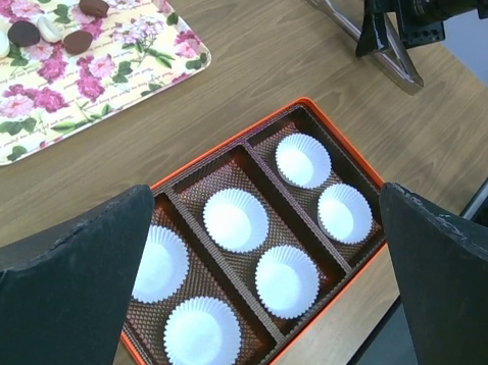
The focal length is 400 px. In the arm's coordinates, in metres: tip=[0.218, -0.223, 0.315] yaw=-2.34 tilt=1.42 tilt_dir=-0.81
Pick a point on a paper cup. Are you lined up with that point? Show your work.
Paper cup: pixel (202, 329)
Going straight down, the gripper lands at: (187, 306)
Offset right in the image ≈ 0.017 m
Offset up in the image ≈ -0.020 m
Image right, in the arm's axes = (cos(yaw), sin(yaw)) = (cos(-2.34), sin(-2.34)) = (-0.696, -0.718)
Image up, in the arm's axes = (-sin(yaw), cos(yaw)) = (0.718, -0.696)
Move = offset right × image right + offset up × image up = 0.017 × (-0.696, -0.718) + (-0.020) × (0.718, -0.696) = (-0.026, 0.002) m
Goal = tip + move = (0.218, -0.223) + (-0.026, 0.002) = (0.192, -0.221) m
Distance to move = √((-0.026)² + 0.002²) = 0.026 m
Lined up (within 0.02 m)? 0.026 ≥ 0.02, so no
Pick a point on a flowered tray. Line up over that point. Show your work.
Flowered tray: pixel (23, 102)
Going straight down, the gripper lands at: (187, 306)
Offset right in the image ≈ -0.202 m
Offset up in the image ≈ 0.210 m
Image right, in the arm's axes = (cos(yaw), sin(yaw)) = (cos(-2.34), sin(-2.34)) = (-0.696, -0.718)
Image up, in the arm's axes = (-sin(yaw), cos(yaw)) = (0.718, -0.696)
Move = offset right × image right + offset up × image up = -0.202 × (-0.696, -0.718) + 0.210 × (0.718, -0.696) = (0.291, -0.001) m
Goal = tip + move = (0.218, -0.223) + (0.291, -0.001) = (0.509, -0.224) m
Distance to move = √(0.291² + (-0.001)²) = 0.291 m
Lined up already (within 0.02 m)? 0.291 ≥ 0.02, so no
